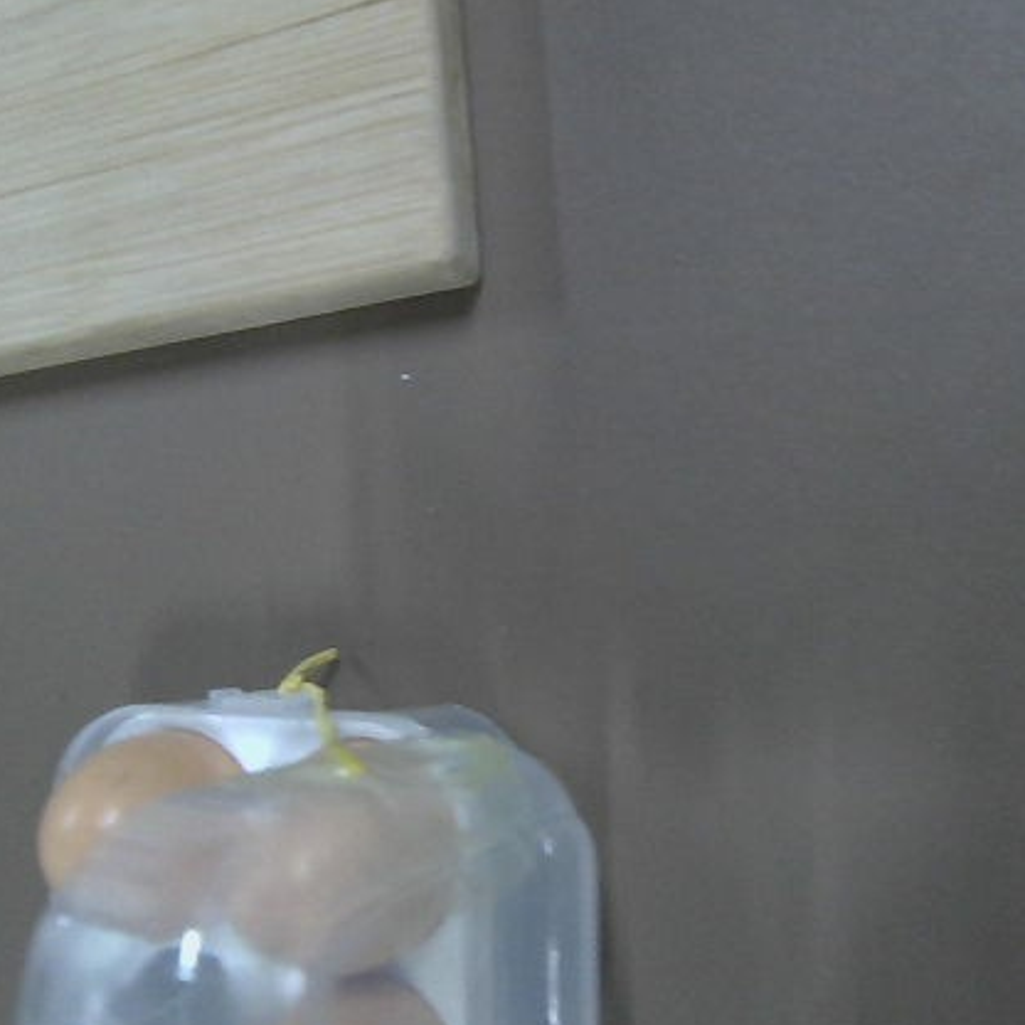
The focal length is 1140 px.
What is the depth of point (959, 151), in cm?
22.9
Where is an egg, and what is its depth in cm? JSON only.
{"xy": [146, 767], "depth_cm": 23.8}
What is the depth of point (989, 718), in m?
0.222
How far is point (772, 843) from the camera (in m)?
0.235
